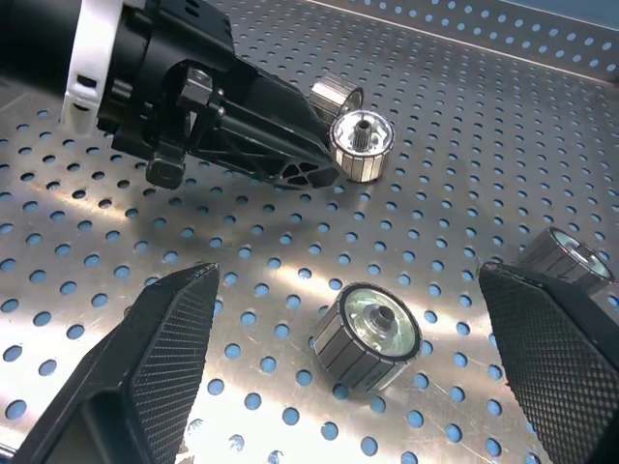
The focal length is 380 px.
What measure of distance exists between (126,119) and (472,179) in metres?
0.210

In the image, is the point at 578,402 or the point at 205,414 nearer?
the point at 578,402

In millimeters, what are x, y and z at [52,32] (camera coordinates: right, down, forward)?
(-78, -62, 117)

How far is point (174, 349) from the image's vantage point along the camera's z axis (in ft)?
0.236

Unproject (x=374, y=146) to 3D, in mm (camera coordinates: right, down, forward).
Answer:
(39, -48, 218)

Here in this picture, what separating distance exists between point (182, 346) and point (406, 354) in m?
0.092

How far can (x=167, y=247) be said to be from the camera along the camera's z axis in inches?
7.29

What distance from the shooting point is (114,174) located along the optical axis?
20.9cm

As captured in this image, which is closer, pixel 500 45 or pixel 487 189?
pixel 487 189

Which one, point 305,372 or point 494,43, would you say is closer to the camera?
point 305,372

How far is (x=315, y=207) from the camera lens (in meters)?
0.216

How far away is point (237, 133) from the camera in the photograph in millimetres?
144

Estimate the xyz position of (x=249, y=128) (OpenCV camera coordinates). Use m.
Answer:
(-0.022, -0.039, 0.145)

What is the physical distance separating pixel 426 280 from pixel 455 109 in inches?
6.59

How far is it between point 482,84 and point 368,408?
29.5 cm

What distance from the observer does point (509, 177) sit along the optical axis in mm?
257

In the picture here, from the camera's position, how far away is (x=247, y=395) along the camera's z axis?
0.150 metres

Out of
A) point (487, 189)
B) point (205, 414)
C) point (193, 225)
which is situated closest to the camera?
point (205, 414)

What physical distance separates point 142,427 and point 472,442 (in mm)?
141

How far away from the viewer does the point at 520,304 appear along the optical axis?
0.084 meters

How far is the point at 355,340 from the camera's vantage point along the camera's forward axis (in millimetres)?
135

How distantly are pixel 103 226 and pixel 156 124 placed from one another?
7.3 cm

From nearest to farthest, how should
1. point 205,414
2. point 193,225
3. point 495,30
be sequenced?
point 205,414 < point 193,225 < point 495,30
